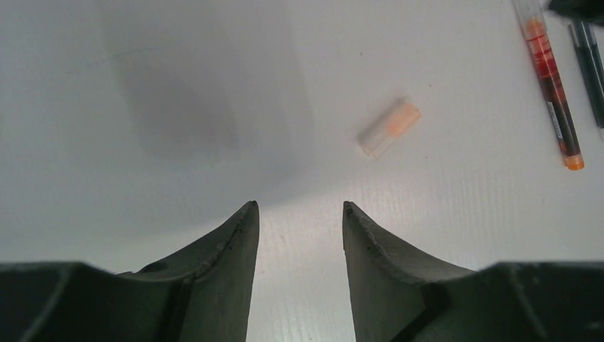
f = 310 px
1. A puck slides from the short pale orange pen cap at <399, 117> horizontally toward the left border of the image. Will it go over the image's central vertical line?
yes
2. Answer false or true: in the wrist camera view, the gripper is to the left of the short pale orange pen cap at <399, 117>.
true
